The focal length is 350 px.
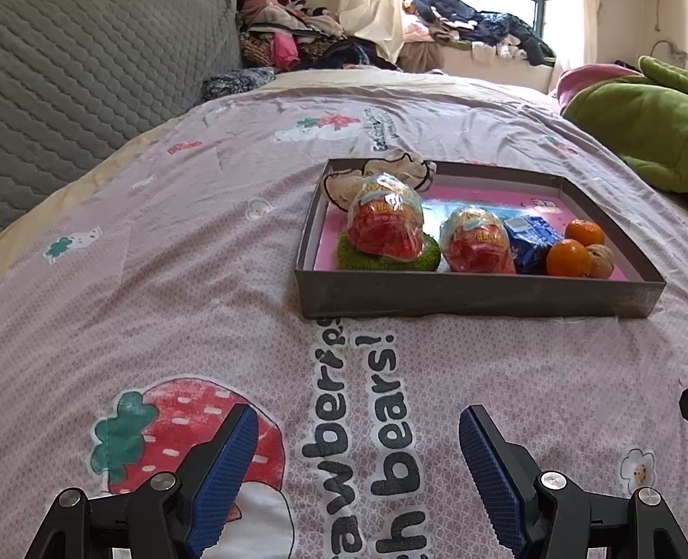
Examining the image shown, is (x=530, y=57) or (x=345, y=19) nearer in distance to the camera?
(x=345, y=19)

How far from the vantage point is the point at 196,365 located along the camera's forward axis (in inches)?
7.80

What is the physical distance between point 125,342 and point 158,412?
0.248 ft

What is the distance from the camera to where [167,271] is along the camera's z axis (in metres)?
0.277

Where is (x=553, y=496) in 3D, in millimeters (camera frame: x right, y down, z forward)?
(49, 50, 60)

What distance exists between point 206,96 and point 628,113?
52.49 inches

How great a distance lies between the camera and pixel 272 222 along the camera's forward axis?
0.330 meters

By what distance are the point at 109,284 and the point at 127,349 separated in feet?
0.308

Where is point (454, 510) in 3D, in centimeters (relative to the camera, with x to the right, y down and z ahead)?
(4.9, 10.3, 12.8)

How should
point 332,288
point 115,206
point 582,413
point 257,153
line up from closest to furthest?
point 582,413 → point 332,288 → point 115,206 → point 257,153

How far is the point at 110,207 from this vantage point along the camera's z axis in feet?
1.279

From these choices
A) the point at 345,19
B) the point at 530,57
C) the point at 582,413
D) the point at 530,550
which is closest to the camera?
the point at 530,550

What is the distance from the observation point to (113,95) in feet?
2.222

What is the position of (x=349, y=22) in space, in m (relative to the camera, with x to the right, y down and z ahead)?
(0.012, -1.756, 1.930)

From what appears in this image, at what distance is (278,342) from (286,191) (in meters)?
0.221

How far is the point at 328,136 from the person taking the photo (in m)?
0.547

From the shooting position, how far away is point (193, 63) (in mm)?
1053

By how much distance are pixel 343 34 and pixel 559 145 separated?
1.847 m

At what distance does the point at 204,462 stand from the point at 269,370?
11.8 cm

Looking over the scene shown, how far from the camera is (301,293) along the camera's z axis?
23.1 centimetres

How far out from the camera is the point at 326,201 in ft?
1.155

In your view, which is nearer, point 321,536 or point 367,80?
point 321,536

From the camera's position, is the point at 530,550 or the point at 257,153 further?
the point at 257,153
